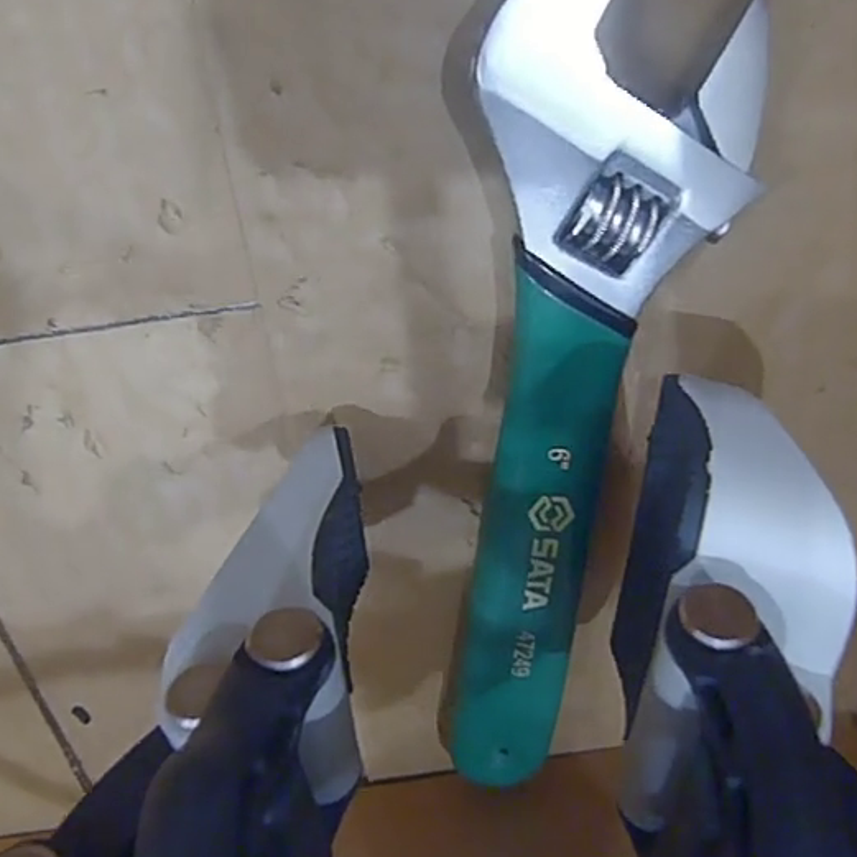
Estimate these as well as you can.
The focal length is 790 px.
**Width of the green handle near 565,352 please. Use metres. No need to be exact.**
I'd say 0.02m.

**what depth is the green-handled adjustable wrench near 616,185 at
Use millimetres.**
The depth is 107mm.

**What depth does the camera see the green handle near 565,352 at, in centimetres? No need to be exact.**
It's roughly 12cm from the lens.

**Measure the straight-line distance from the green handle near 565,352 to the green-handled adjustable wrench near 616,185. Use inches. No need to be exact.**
I get 1in.

